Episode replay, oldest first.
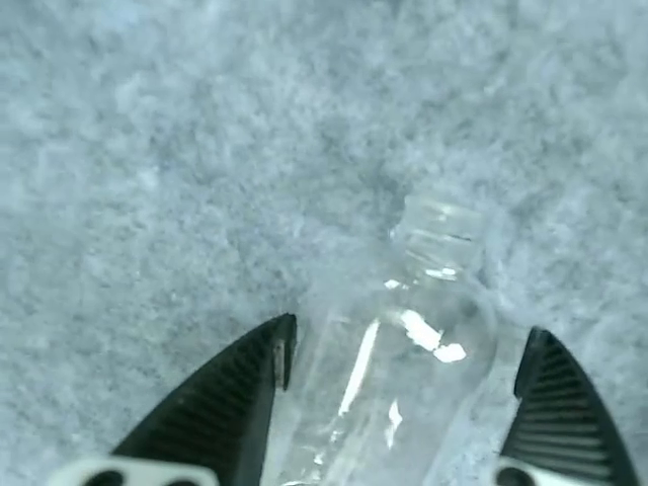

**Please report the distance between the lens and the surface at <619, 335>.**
about 124 mm

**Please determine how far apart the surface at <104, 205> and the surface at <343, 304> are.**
about 65 mm

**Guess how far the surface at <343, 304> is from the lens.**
about 122 mm

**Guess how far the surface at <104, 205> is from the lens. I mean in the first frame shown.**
about 113 mm

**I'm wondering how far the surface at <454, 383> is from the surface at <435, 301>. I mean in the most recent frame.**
about 28 mm

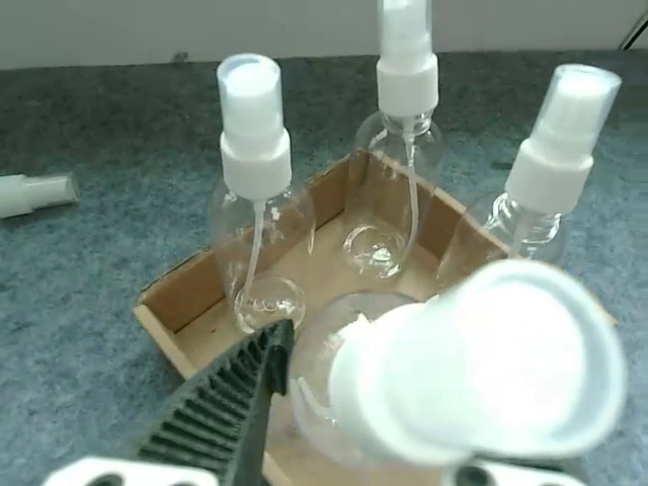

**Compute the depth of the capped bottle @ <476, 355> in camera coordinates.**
about 52 mm

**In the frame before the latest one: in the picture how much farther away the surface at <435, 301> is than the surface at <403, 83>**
about 20 mm

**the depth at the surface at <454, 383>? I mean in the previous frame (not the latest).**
about 132 mm

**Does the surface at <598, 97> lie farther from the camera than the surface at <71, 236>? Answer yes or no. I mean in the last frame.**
no

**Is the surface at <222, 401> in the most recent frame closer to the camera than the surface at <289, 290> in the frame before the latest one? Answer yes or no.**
yes

